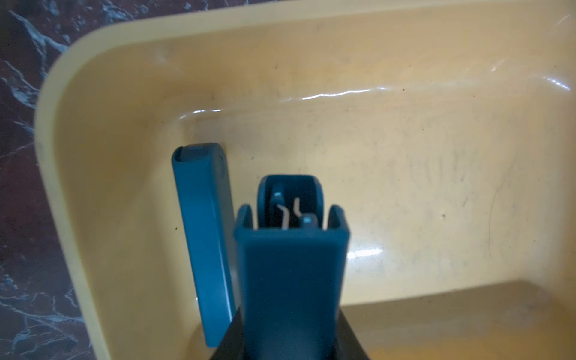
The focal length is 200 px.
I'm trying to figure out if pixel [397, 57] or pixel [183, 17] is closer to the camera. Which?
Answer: pixel [183, 17]
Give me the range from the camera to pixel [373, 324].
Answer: 0.189 meters
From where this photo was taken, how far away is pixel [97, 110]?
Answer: 0.099 meters
